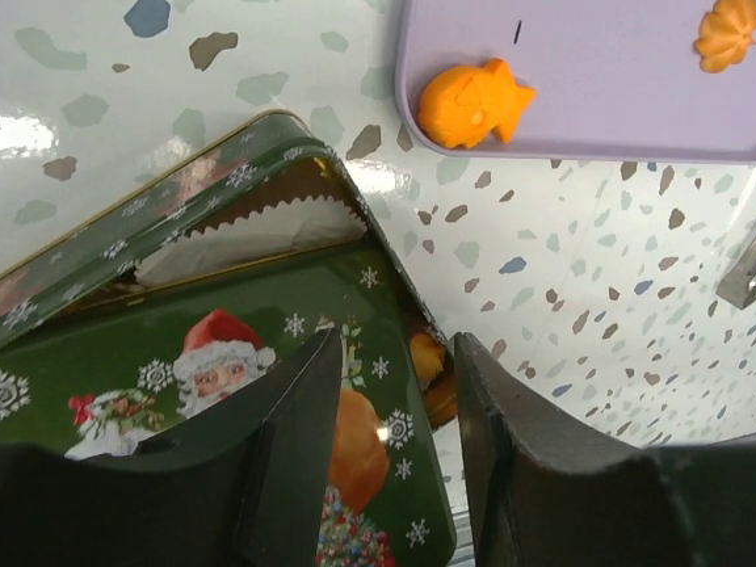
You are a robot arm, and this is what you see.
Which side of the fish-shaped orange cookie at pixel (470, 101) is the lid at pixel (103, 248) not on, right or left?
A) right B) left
A
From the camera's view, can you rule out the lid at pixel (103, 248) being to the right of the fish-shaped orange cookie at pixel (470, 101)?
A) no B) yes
B
